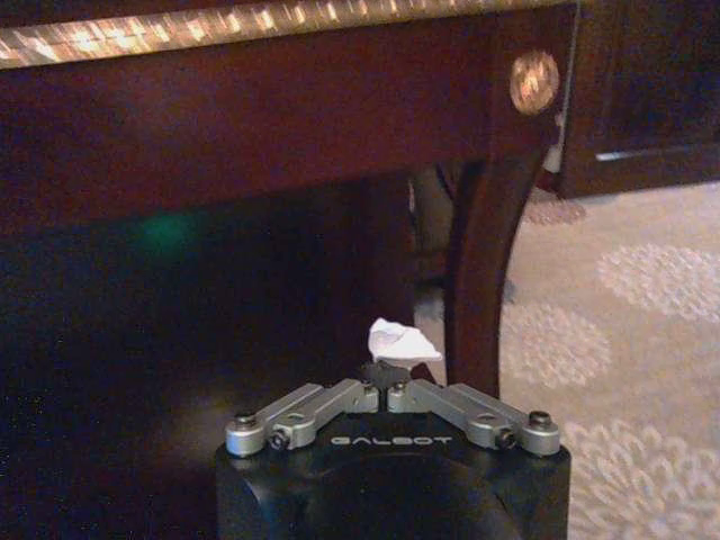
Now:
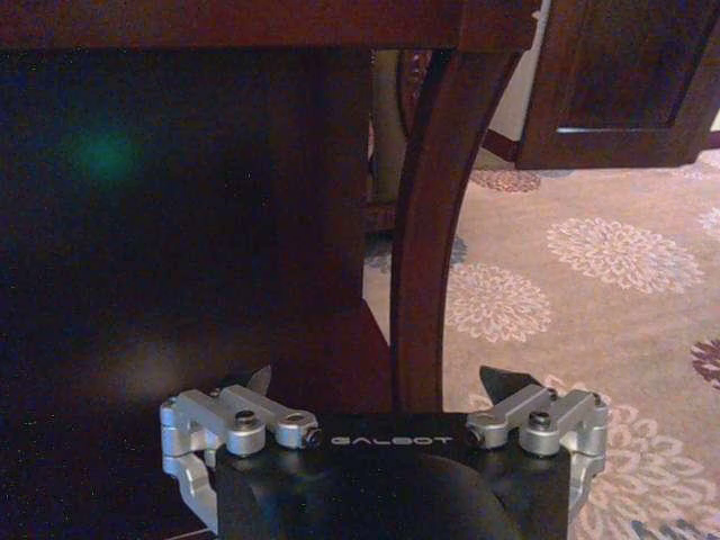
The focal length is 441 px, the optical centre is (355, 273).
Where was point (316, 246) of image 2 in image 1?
[368, 308]
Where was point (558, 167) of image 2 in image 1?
[602, 193]
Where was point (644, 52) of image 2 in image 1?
[679, 72]
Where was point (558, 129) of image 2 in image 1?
[598, 157]
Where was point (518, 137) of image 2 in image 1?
[557, 169]
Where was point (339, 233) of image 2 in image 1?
[389, 293]
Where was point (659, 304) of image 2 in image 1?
out of view
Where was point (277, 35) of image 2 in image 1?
[332, 171]
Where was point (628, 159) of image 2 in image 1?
[676, 178]
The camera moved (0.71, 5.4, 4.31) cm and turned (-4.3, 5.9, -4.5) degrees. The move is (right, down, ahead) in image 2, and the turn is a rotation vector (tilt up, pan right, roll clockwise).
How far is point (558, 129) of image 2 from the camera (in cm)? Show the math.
Same point in image 1: (598, 157)
Lens distortion: small
Corrected for the turn = (598, 157) rotated by (4.3, -5.9, 4.5) degrees = (555, 145)
Parallax in y = 145 - 129 = 16 px
Pixels from centre = 145 - 273 = -128 px
Depth = (focal length * move down - pixels from centre * move ahead) / parallax = (441 * 5.4 - (-128) * 4.31) / 16 = (2381.4 - (-551.68)) / 16 = 2933.08 / 16 = 183.3 cm
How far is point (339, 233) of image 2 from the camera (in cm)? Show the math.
Same point in image 1: (389, 293)
Lens distortion: small
Corrected for the turn = (389, 293) rotated by (4.3, -5.9, 4.5) degrees = (343, 261)
Parallax in y = 261 - 233 = 28 px
Pixels from centre = 261 - 273 = -12 px
Depth = (focal length * move down - pixels from centre * move ahead) / parallax = (441 * 5.4 - (-12) * 4.31) / 28 = (2381.4 - (-51.72)) / 28 = 2433.12 / 28 = 86.9 cm
